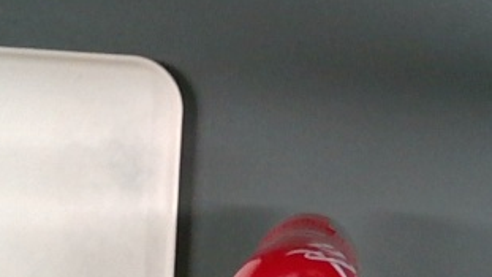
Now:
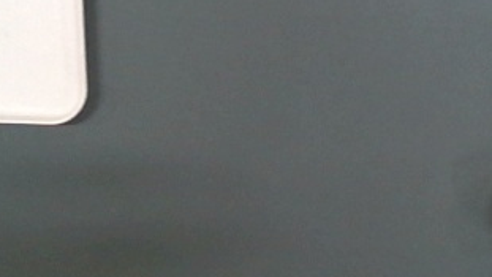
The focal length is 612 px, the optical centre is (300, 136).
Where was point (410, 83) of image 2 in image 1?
out of view
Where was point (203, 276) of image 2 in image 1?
out of view
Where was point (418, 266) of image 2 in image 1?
out of view
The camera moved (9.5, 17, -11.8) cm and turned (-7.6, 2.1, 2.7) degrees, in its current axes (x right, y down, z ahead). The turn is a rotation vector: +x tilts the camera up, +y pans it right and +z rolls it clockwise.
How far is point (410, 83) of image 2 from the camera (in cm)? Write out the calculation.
Same point in image 1: out of view, so can't triangulate
Depth by eye ≈ 56.6 cm
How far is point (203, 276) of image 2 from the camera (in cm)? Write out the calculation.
Same point in image 1: out of view, so can't triangulate
Depth by eye ≈ 60.4 cm
